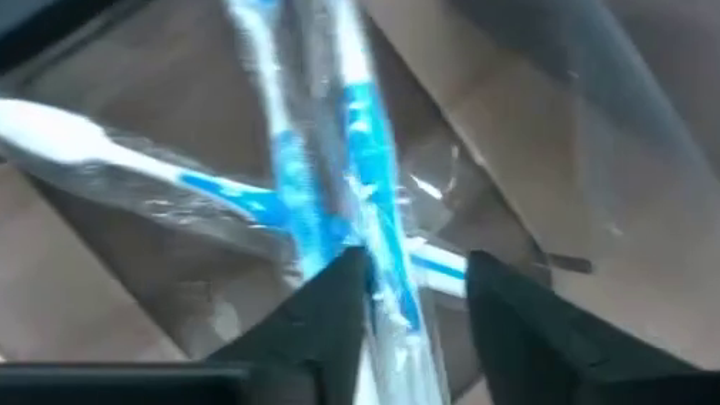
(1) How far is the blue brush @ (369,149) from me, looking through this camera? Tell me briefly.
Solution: In this image, the depth of the blue brush @ (369,149) is roughly 119 millimeters.
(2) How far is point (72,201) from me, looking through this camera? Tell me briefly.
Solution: In this image, the depth of point (72,201) is roughly 143 millimeters.
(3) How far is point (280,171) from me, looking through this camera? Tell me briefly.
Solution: In this image, the depth of point (280,171) is roughly 132 millimeters.
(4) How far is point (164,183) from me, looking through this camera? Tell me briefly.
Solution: In this image, the depth of point (164,183) is roughly 130 millimeters.
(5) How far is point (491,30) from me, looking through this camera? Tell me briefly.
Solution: In this image, the depth of point (491,30) is roughly 172 millimeters.
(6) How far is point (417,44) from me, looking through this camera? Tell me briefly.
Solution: In this image, the depth of point (417,44) is roughly 167 millimeters.
